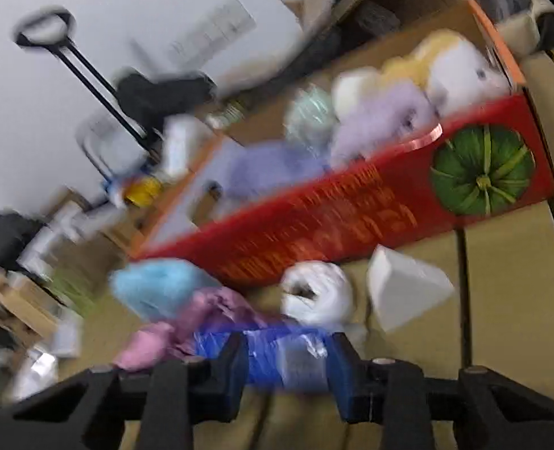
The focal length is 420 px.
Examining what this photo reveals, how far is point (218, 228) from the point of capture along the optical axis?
0.287 meters

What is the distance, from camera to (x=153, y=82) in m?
0.919

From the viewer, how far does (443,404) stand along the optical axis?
8.4 centimetres

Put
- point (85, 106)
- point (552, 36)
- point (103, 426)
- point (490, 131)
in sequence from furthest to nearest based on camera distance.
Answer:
point (85, 106), point (552, 36), point (490, 131), point (103, 426)

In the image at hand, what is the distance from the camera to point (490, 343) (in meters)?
0.167

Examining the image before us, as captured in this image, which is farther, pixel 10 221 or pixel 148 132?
pixel 10 221

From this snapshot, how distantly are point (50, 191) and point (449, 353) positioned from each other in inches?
67.04

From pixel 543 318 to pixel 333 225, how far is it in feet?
0.442

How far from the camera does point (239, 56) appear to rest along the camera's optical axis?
3.345 feet

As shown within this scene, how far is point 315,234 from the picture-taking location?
0.867 feet

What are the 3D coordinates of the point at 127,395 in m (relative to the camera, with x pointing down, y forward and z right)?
(0.039, 0.088, -0.035)

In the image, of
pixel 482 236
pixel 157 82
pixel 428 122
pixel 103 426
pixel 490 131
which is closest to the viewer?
pixel 103 426

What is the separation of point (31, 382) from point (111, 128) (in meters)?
0.927

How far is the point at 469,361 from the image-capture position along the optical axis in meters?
0.173

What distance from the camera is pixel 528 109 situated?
0.562 feet

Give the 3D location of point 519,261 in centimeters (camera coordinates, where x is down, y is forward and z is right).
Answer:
(1.7, 18.7, 12.1)

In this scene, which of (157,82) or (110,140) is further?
(110,140)

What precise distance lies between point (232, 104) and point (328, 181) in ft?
1.659

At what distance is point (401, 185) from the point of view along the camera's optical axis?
0.221m

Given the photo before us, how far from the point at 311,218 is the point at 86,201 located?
1475mm

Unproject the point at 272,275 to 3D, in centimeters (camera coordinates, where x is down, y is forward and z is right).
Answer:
(3.6, 30.6, -0.3)

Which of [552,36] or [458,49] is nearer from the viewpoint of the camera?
[458,49]

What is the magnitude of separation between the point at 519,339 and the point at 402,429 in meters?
0.123
